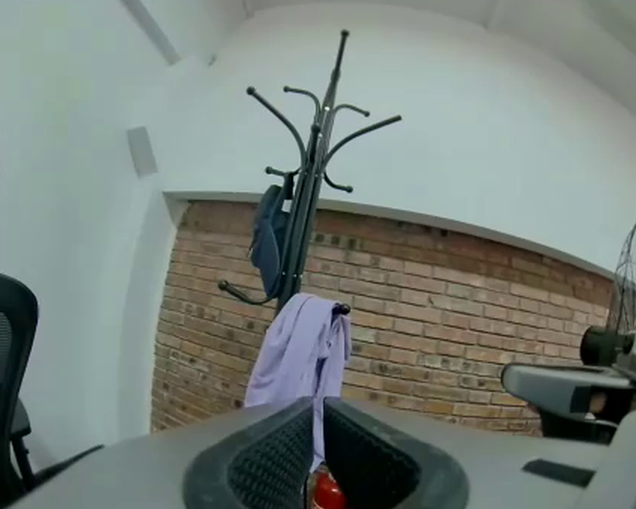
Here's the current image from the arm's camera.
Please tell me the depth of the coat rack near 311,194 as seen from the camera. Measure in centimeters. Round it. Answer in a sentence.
The camera depth at the coat rack near 311,194 is 51 cm.
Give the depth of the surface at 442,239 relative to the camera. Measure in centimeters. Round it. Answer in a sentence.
By my estimate, the surface at 442,239 is 87 cm from the camera.
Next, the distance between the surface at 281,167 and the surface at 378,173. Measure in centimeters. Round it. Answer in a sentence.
distance from the surface at 281,167 to the surface at 378,173 is roughly 37 cm
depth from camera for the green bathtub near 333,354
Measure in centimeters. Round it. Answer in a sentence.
I can't find the green bathtub in this picture.
